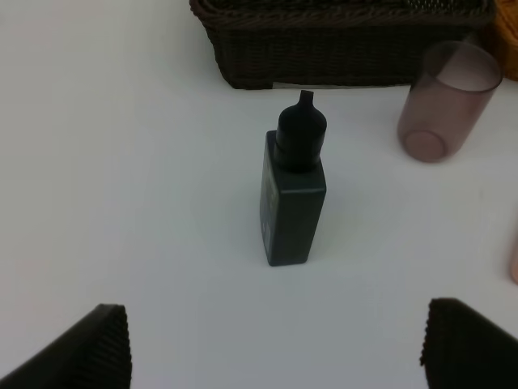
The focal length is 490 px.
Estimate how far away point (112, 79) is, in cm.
54.4
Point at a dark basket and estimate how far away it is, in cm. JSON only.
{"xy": [340, 36], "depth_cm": 48.1}
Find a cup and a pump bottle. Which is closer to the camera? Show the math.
Cup: pixel (447, 100), depth ≈ 42.7 cm
Pump bottle: pixel (293, 189), depth ≈ 33.0 cm
Compare the depths: 33.0 < 42.7
Closer: pump bottle
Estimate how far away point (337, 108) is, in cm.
53.7
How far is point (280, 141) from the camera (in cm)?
32.4
